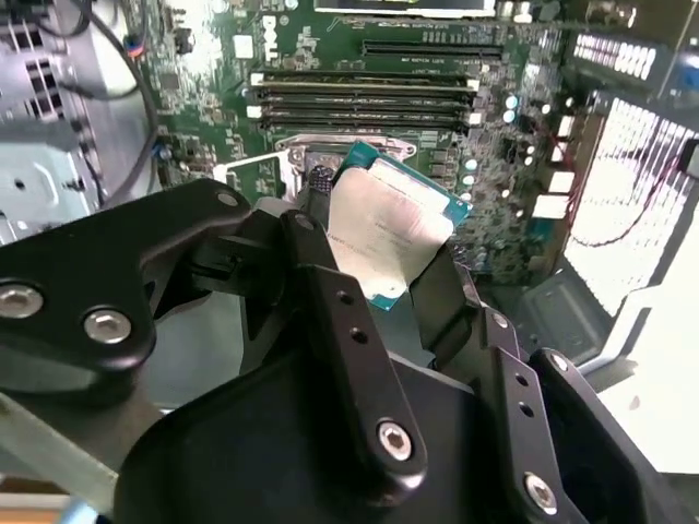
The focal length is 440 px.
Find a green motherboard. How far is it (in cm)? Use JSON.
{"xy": [253, 76], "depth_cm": 27.5}
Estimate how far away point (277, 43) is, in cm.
28.2
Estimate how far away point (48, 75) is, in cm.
29.6
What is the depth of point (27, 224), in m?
0.277
